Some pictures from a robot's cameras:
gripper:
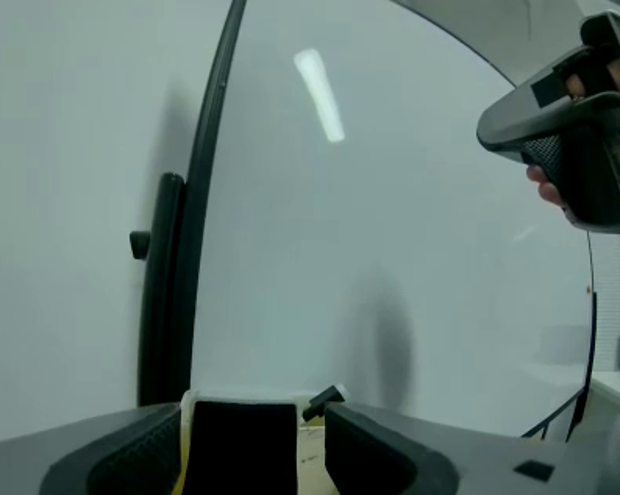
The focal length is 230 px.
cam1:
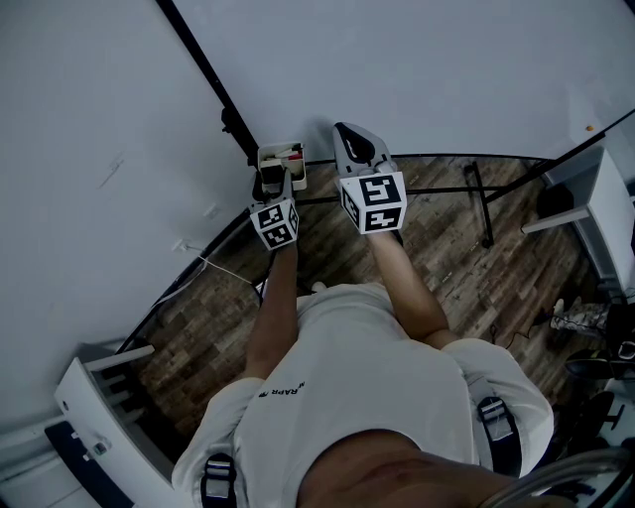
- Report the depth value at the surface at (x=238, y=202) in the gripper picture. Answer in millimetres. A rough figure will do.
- The z-distance from the camera to the surface at (x=238, y=202) in the gripper picture is 192 mm.
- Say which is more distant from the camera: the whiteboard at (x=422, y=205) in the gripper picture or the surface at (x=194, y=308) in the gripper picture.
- Comparing the whiteboard at (x=422, y=205) in the gripper picture with the surface at (x=194, y=308) in the gripper picture, the object at greater depth is the whiteboard at (x=422, y=205) in the gripper picture.
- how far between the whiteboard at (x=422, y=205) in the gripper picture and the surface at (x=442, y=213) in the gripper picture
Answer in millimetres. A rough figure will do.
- As the crow flies, the whiteboard at (x=422, y=205) in the gripper picture to the surface at (x=442, y=213) in the gripper picture is 35 mm.
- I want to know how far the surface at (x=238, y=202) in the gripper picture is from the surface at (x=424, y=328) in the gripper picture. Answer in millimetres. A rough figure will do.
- The distance of the surface at (x=238, y=202) in the gripper picture from the surface at (x=424, y=328) in the gripper picture is about 222 mm.
